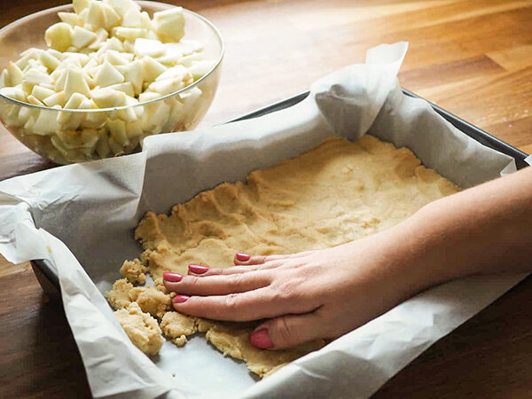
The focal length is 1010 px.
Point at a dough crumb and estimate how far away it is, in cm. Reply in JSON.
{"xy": [140, 328], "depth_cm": 70.7}
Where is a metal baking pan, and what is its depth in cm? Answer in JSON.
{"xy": [460, 124], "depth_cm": 86.0}
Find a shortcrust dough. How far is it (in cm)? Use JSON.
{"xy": [280, 226], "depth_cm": 81.9}
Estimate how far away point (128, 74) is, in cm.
80.9
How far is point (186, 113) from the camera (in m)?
0.829
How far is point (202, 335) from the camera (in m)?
0.735
